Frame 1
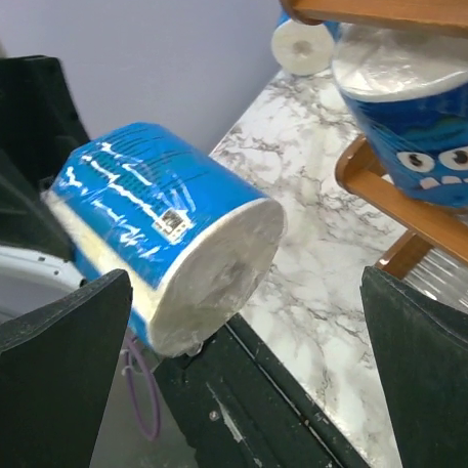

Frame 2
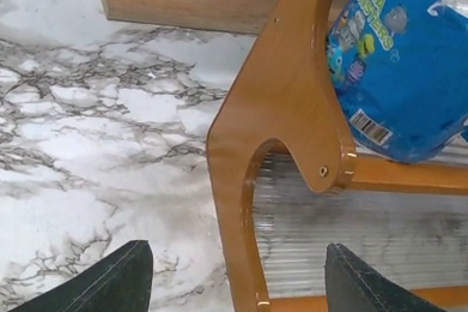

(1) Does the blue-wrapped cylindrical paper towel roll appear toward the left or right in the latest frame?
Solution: right
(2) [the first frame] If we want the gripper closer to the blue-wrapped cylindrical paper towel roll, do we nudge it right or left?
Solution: right
